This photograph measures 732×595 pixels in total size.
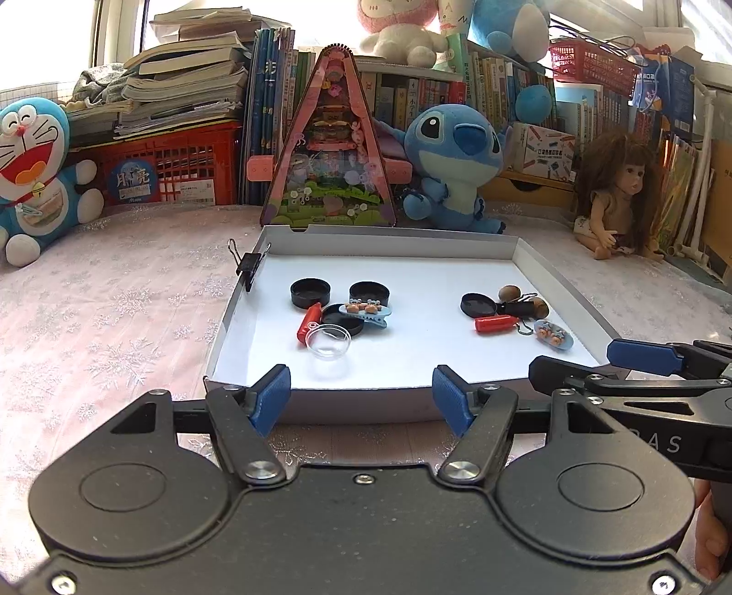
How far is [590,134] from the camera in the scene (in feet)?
1.72

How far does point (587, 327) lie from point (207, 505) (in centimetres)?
31.7

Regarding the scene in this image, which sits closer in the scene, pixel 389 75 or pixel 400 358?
pixel 400 358

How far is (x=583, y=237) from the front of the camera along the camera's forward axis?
0.51 m

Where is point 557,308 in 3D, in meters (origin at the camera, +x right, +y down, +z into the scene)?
(0.197, 0.020, 0.308)

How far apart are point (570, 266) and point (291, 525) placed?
1.595 feet

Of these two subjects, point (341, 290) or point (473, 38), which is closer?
point (341, 290)

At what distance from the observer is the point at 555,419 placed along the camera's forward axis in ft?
0.24

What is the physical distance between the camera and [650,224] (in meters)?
0.47

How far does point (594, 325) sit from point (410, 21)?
1.942ft

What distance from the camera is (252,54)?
41.1cm

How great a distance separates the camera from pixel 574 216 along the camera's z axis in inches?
22.05

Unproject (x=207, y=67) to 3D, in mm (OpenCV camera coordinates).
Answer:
(-229, -324, 386)

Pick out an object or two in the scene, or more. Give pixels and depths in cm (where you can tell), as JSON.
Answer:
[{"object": "clear dish", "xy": [328, 343]}, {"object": "cat plush", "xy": [36, 174]}, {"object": "blue plush", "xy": [452, 160], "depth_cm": 42.2}, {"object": "pink triangular toy case", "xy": [327, 151], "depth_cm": 42.0}, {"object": "shallow white box lid", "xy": [256, 293], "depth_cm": 28.9}, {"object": "black cap", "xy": [478, 304], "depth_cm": 30.2}]

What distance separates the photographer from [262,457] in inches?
2.48

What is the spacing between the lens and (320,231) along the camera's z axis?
0.36 m

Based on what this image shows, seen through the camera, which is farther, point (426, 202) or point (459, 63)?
point (459, 63)

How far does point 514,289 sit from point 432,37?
501 mm
